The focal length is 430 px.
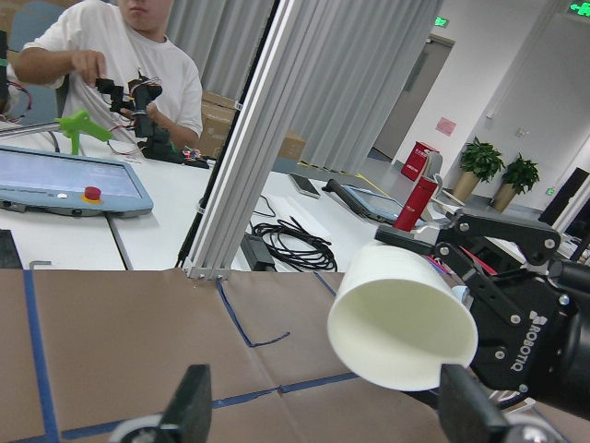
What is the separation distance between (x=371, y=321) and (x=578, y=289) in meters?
0.136

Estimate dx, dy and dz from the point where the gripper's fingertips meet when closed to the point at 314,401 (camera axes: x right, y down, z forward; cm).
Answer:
(1.0, 16.7, 38.0)

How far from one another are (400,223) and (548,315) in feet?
3.958

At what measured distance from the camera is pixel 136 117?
1.146 metres

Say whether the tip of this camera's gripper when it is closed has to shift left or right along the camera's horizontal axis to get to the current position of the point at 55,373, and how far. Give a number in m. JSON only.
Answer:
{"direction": "left", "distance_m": 0.252}

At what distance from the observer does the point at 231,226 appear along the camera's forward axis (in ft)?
2.037

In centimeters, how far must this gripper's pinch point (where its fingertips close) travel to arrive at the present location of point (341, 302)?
14.1

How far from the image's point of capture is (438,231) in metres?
0.308

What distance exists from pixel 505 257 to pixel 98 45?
1.461 meters

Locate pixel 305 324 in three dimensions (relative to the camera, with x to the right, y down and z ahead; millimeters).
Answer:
(13, 159, 675)

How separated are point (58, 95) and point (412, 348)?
1487 mm

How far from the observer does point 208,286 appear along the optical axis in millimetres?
648

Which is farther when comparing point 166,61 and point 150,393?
point 166,61

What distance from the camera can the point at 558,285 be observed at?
28.2 centimetres

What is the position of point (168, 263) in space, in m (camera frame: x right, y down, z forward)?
(-0.239, 0.074, 0.791)

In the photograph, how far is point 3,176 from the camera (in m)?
0.757

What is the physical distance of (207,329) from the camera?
1.870ft

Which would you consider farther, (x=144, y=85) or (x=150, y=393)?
(x=144, y=85)

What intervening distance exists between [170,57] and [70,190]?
0.886 m

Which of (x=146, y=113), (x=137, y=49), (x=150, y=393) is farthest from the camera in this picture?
(x=137, y=49)

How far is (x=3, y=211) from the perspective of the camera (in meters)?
0.719

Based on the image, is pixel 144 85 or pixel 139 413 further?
pixel 144 85

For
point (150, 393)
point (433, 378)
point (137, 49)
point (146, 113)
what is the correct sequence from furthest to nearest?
point (137, 49) > point (146, 113) > point (150, 393) > point (433, 378)

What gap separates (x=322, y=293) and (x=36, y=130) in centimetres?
70.8

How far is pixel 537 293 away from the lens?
28.5 centimetres

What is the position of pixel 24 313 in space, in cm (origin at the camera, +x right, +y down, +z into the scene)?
(-30.0, 9.9, 46.8)

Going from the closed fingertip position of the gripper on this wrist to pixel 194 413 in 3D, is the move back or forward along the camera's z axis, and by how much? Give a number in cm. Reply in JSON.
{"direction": "back", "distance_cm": 3.8}
